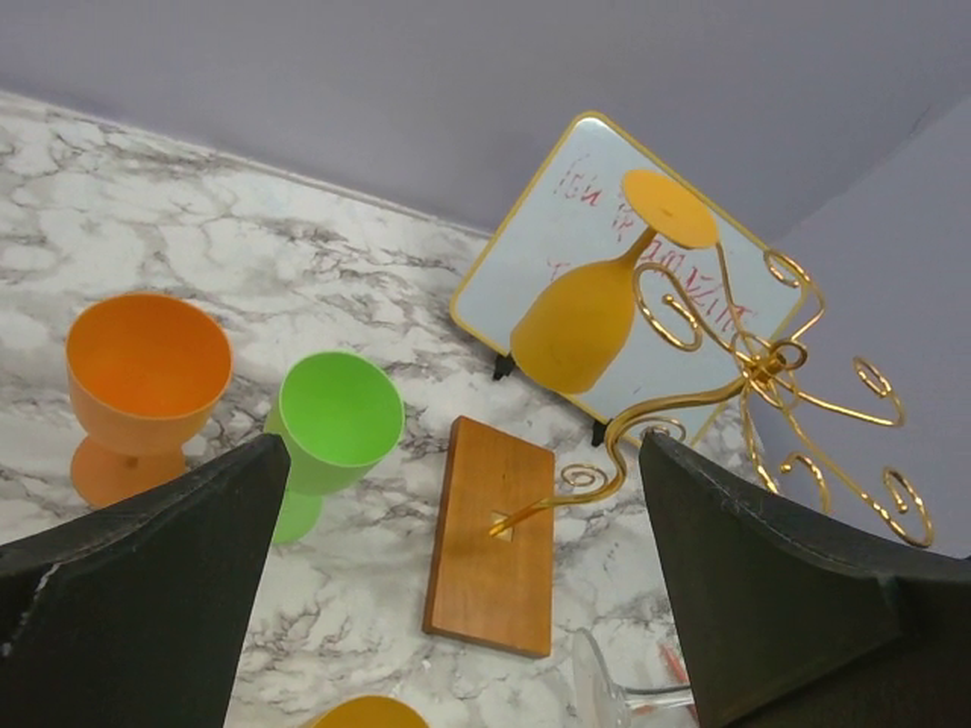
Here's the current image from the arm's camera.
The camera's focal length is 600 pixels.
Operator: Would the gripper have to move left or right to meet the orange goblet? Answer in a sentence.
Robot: The answer is left.
